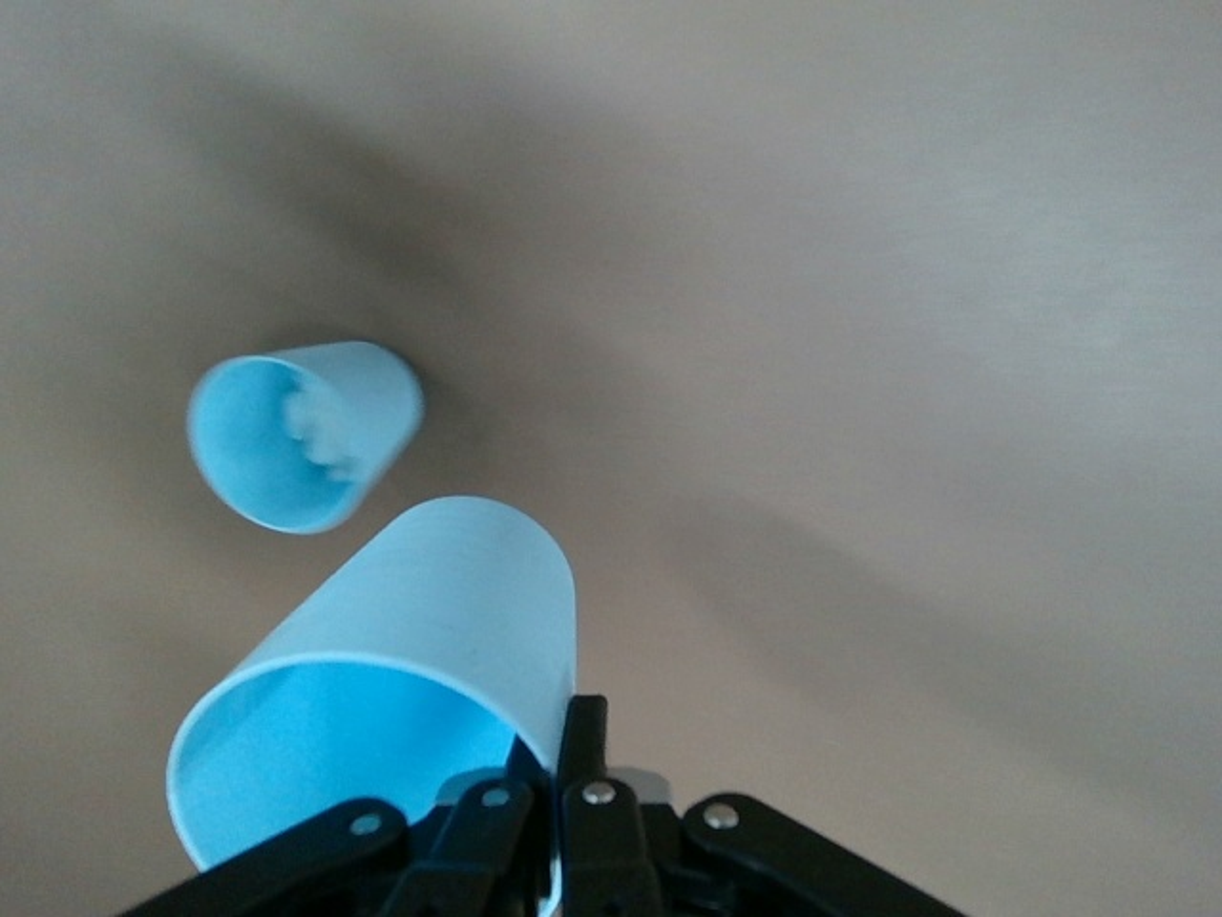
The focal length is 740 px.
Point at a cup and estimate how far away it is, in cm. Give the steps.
Location: (294, 430)
Endpoints: (195, 456), (418, 423)
Span in pixels = sqrt((418 - 195)**2 + (456 - 423)**2) = 225 px
Actual span ~ 9.5 cm
Depth = focal length * actual span / span in pixels = 740 * 9.5 / 225 = 31.2 cm
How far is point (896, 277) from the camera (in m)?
0.311
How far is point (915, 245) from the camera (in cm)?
30.6
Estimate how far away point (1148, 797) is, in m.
0.376
